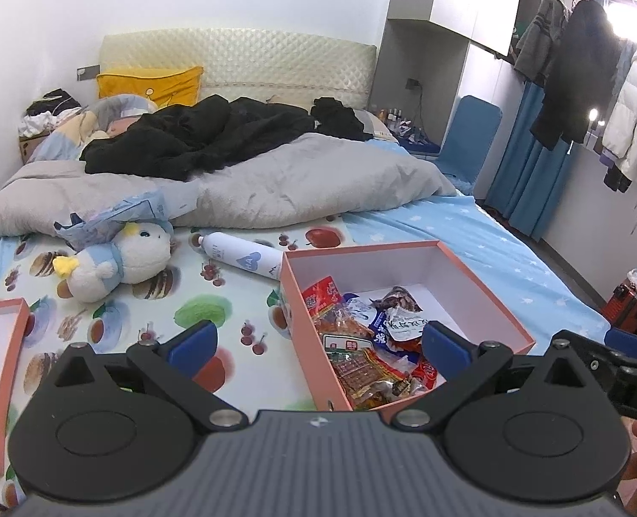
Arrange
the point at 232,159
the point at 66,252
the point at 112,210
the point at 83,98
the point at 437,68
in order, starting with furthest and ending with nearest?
the point at 437,68
the point at 83,98
the point at 232,159
the point at 66,252
the point at 112,210

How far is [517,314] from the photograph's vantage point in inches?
24.86

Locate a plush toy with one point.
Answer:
[122, 261]

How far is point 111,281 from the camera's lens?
48.4 cm

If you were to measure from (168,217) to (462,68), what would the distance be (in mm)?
1966

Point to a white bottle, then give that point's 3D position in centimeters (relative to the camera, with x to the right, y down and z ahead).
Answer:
[240,257], at (-15.4, -0.2, 61.9)

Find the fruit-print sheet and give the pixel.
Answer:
[194,314]

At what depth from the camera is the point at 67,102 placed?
1.316 metres

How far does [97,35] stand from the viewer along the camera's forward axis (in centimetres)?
122.6

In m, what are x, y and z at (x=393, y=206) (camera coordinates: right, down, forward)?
(0.229, -0.160, 0.951)

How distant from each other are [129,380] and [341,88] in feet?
7.205

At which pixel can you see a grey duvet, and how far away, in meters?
(257, 191), 0.791 meters

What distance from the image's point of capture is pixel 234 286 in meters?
0.606

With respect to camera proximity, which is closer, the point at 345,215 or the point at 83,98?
the point at 345,215

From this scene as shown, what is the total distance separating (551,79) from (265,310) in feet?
5.173

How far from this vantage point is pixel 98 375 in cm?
6.5

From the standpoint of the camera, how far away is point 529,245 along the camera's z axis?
207.7 cm

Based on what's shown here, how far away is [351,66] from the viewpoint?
1.845 m

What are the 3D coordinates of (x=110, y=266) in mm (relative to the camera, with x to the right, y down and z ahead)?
(-364, 17, 469)

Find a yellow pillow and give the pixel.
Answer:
[151, 83]

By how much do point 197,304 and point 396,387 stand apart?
37.0cm

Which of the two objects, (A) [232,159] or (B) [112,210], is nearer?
(B) [112,210]
